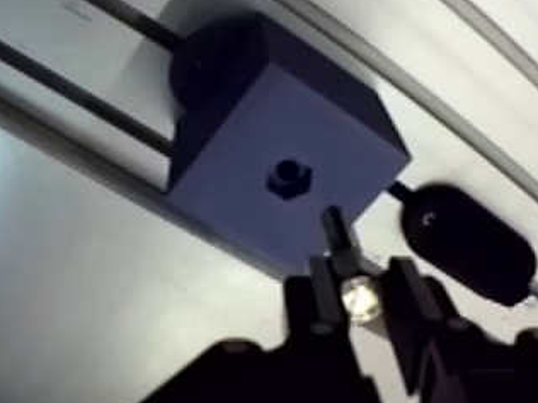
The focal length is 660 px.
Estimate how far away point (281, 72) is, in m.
0.244
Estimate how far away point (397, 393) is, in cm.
43.7
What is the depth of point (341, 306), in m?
0.149
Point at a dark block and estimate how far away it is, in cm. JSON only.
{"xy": [290, 148], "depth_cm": 26.2}
